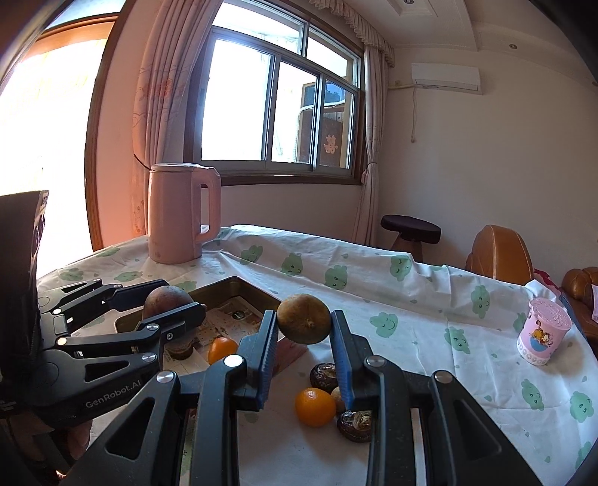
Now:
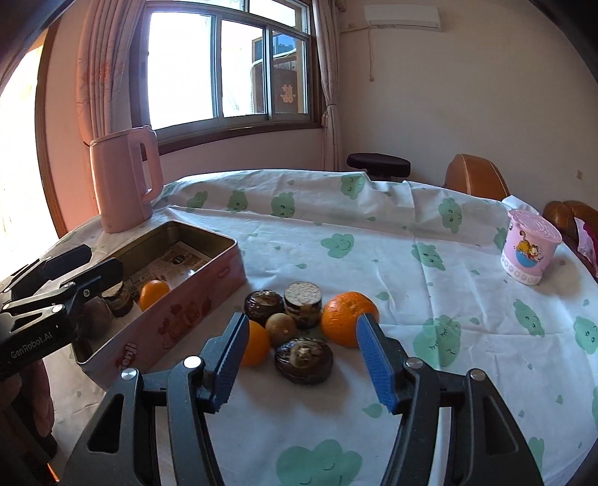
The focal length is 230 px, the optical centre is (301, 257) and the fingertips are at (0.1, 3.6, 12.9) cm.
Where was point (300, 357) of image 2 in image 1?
[363, 422]
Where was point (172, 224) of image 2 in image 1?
[235, 279]
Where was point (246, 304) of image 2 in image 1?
[313, 374]
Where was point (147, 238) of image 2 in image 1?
[211, 288]
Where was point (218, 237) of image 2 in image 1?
[277, 300]
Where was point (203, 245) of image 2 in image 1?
[263, 305]
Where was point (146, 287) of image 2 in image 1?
[217, 342]
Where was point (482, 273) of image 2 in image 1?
[500, 356]
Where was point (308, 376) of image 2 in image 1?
[366, 436]
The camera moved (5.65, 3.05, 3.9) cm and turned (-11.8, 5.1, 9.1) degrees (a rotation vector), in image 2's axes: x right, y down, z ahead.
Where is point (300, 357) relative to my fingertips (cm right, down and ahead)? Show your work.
Same point in image 1: (363, 422)
Lens distortion: too large to triangulate
Depth by eye: about 14.5 cm
Right of the camera: about -0.1 cm
Down from the camera: about 6.7 cm
From the fingertips = (right, down, depth) - fingertips = (-0.1, 6.7, 14.5) - (0.1, 3.6, 12.9) = (-0.2, 3.1, 1.6) cm
Would the fingertips close on that exact spot? no
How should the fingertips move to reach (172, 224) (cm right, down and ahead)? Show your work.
Same point in image 1: (235, 279)
Lens distortion: too large to triangulate
Depth by eye: about 28.9 cm
Right of the camera: about -18.5 cm
Down from the camera: about -4.8 cm
From the fingertips = (right, down, depth) - fingertips = (-18.5, -4.8, 28.9) - (0.1, 3.6, 12.9) = (-18.6, -8.4, 16.0) cm
Would the fingertips close on that exact spot? no
